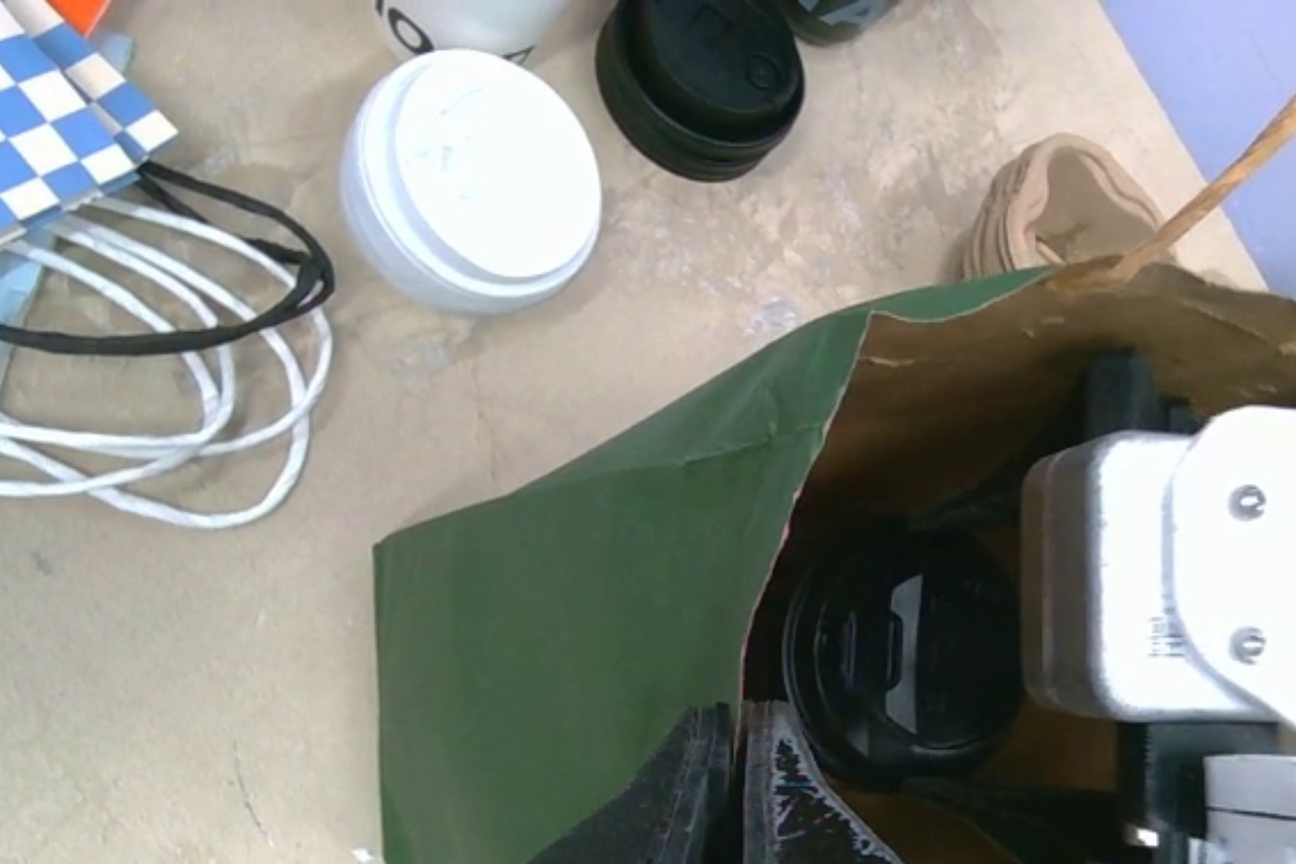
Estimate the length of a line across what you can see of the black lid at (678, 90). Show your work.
True size ~ 8.7 cm
Endpoints: (602, 90), (803, 90)
Size in the image = 803 - 602 = 201 px
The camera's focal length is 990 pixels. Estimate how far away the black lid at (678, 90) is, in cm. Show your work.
Distance from the camera = focal length * true size / size in the image = 990 * 8.7 / 201 = 42.9 cm
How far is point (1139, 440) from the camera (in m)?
0.139
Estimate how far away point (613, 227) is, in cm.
41.9
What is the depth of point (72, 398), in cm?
31.2
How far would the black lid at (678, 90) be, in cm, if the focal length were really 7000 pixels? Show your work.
Distance from the camera = focal length * true size / size in the image = 7000 * 8.7 / 201 = 303.0 cm
